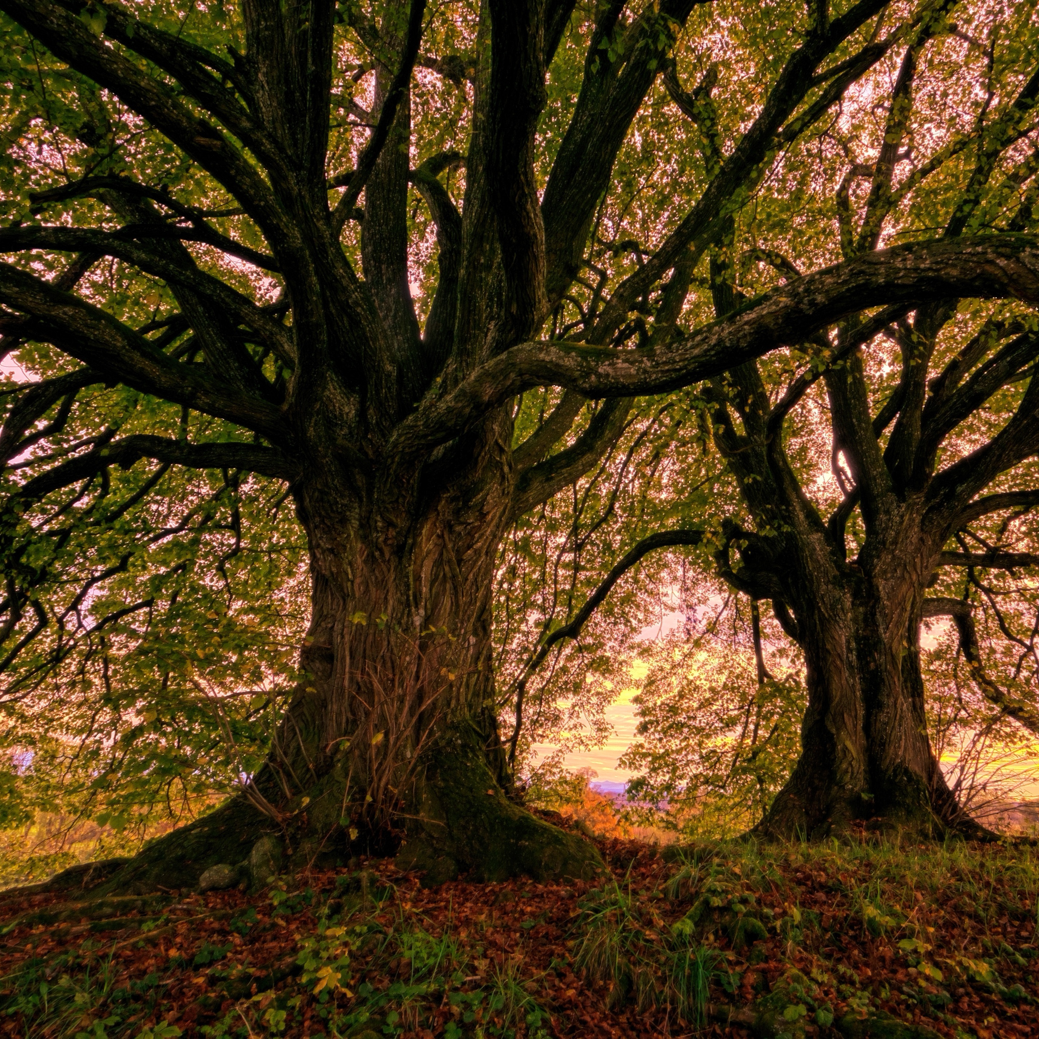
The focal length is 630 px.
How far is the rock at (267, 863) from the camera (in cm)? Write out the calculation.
Edges: (264, 835), (264, 888)
True size ~ 34.8 cm
Size in pixels = 888 - 835 = 53 px
Depth = focal length * true size / size in pixels = 630 * 34.8 / 53 = 413.7 cm
